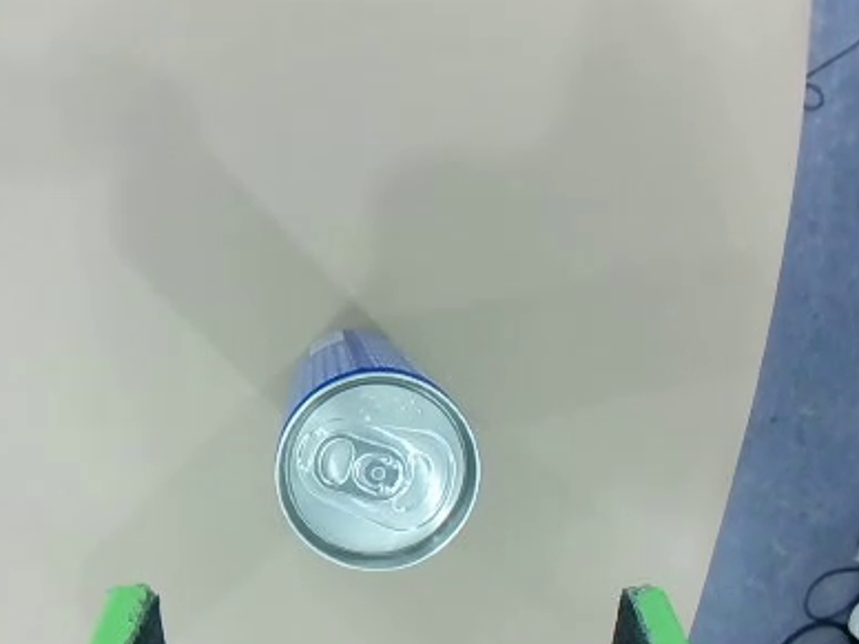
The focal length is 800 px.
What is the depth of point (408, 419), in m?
0.20
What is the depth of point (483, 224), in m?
0.33
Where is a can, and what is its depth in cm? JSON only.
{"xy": [377, 456], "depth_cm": 20.2}
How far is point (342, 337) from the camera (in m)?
0.31
